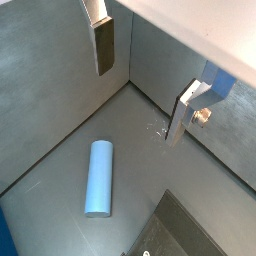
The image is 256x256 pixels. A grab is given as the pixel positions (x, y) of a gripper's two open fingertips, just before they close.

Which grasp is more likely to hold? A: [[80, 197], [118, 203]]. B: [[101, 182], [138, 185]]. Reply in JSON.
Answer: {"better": "A", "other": "finger_hits_object"}

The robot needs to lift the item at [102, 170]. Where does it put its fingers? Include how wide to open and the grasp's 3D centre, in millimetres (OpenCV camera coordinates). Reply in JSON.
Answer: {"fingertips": [[83, 179], [118, 179]], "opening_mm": 64, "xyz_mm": [-45, 69, 289]}

